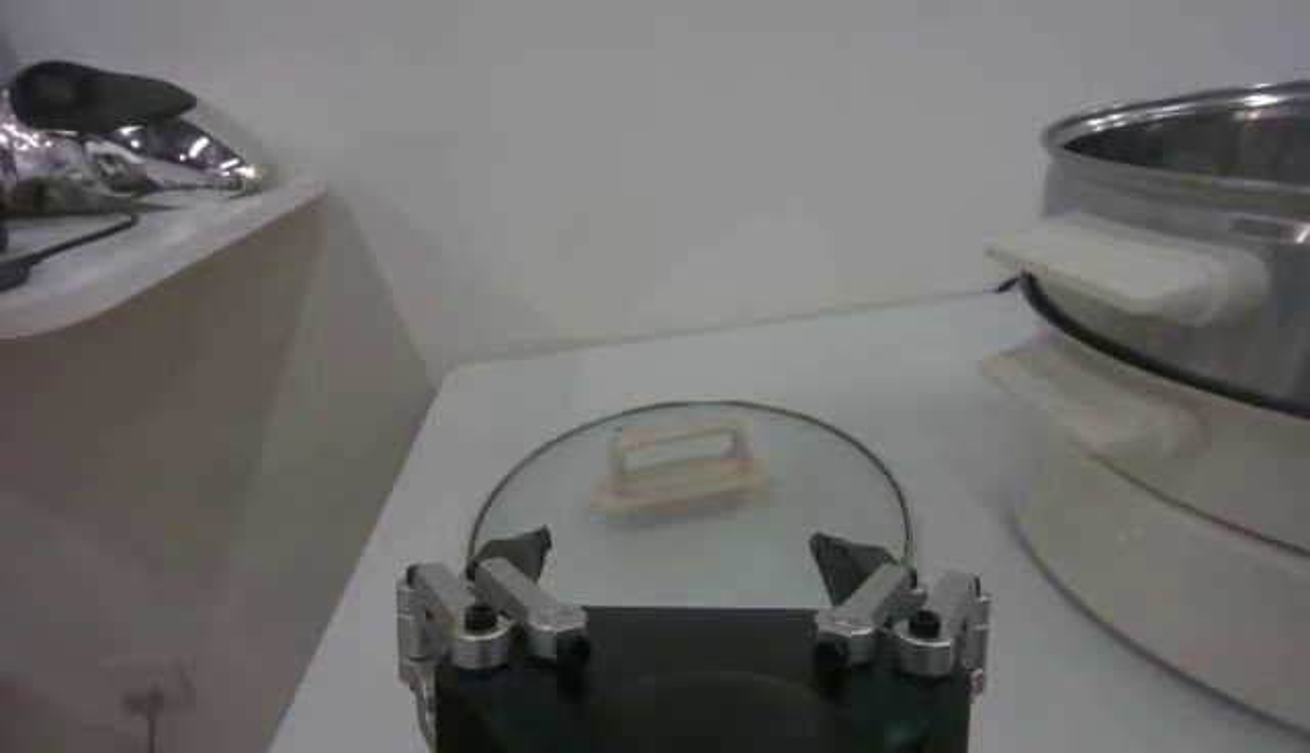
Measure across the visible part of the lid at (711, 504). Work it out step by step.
Real size ≈ 28.5 cm
Edge pixels: (486, 504), (903, 504)
Size in pixels = 903 - 486 = 417 px
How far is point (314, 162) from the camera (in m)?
0.612
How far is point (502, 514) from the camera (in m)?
0.466
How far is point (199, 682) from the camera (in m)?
0.895
